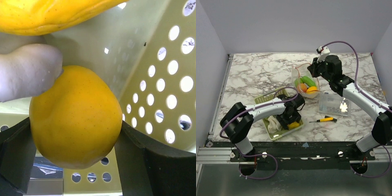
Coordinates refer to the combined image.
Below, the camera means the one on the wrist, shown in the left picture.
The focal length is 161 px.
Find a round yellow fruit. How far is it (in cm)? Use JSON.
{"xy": [74, 118], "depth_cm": 9.5}
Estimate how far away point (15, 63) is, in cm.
7.0
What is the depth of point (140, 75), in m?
0.139
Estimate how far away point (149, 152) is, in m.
0.067
